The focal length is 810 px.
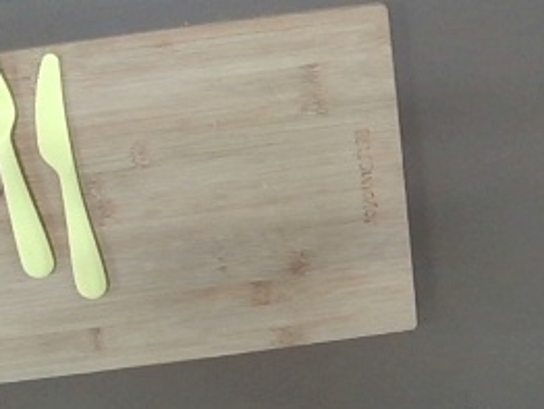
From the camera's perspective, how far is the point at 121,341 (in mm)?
592

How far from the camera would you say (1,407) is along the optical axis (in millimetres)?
617

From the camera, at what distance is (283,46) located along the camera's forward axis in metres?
0.535

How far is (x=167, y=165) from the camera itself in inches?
21.81

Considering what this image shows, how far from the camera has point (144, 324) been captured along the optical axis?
588mm

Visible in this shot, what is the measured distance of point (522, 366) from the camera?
2.045 ft

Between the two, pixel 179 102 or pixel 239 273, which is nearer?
pixel 179 102

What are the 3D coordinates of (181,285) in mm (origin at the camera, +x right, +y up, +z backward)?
(-64, -56, -581)

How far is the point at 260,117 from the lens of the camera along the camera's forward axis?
1.796 ft

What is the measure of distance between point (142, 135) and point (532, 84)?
0.901 feet

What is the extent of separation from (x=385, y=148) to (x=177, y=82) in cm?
15.0

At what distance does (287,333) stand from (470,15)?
0.853 ft

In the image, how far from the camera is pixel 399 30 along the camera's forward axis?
54.6cm

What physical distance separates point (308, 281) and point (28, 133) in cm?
22.0

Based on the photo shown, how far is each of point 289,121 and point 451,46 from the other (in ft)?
0.407

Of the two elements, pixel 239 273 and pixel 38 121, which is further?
pixel 239 273

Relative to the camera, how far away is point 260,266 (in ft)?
1.899

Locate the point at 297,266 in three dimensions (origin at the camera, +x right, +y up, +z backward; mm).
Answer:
(18, -43, -580)

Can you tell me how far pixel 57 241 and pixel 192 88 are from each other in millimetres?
143

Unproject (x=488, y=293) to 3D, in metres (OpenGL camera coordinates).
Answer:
(0.160, -0.065, -0.605)
